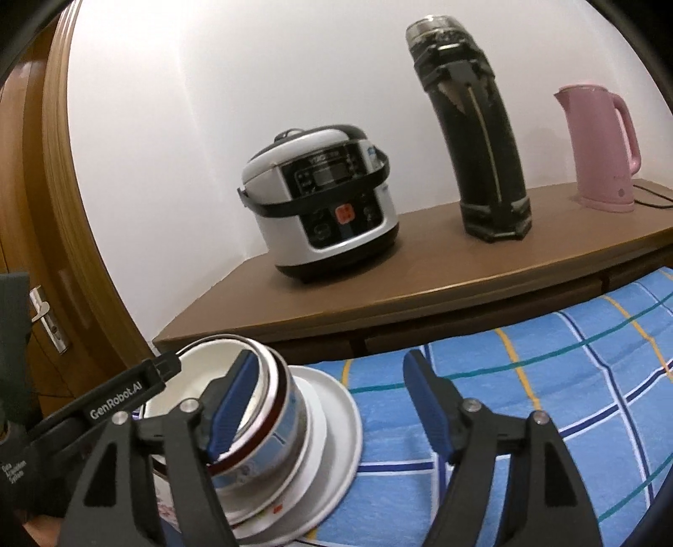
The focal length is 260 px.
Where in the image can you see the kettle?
(599, 147)

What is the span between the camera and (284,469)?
0.424 feet

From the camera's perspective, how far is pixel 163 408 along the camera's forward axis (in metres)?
0.159

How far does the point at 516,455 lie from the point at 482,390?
0.404 feet

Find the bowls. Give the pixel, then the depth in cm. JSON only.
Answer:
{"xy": [269, 404], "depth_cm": 13.1}

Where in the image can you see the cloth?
[546,379]

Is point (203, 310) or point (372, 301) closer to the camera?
point (372, 301)

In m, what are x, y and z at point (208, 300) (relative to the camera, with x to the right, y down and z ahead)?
(-0.245, 0.026, 0.489)

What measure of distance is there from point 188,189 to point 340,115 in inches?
16.36

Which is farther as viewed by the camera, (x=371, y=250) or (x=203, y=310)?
(x=203, y=310)

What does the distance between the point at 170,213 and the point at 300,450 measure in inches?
21.69

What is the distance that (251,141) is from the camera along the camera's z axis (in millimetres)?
583

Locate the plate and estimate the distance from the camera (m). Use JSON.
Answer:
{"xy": [336, 417], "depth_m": 0.196}

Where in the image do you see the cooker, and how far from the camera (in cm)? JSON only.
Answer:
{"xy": [324, 202], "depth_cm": 30.0}

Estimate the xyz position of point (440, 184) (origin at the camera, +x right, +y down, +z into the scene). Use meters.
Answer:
(0.268, -0.248, 0.543)

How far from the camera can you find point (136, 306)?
1.225ft

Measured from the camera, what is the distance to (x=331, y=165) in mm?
291

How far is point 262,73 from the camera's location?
48.7 cm

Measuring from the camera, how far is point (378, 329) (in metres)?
0.282

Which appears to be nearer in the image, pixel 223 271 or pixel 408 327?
pixel 408 327

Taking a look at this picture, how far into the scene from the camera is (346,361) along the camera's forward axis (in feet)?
0.880
